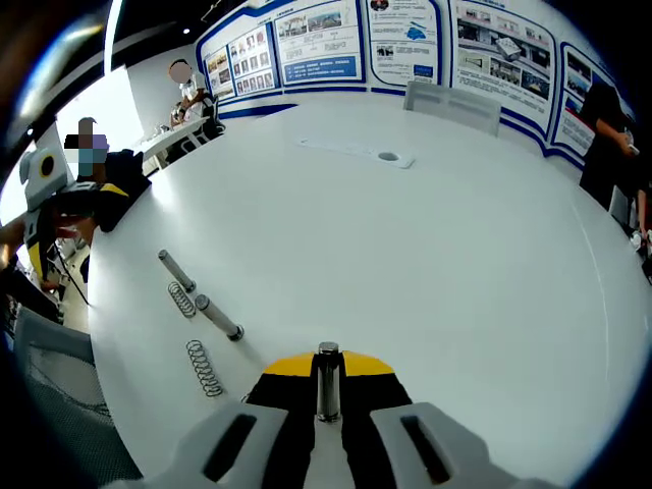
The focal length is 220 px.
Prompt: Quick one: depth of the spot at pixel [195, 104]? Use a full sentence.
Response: In this image, the depth of the spot at pixel [195, 104] is roughly 171.2 cm.

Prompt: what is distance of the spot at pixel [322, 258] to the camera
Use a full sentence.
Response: Looking through the camera, the spot at pixel [322, 258] is about 21.8 cm away.

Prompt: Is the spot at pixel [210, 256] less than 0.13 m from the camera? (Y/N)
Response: N.

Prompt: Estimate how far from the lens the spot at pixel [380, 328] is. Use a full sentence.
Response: The spot at pixel [380, 328] appears at a camera distance of 16.2 cm.

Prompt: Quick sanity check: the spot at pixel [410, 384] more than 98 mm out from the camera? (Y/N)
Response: Y.

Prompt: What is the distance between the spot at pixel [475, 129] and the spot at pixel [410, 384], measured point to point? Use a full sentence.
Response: The 3D distance between the spot at pixel [475, 129] and the spot at pixel [410, 384] comes to 90.1 cm.

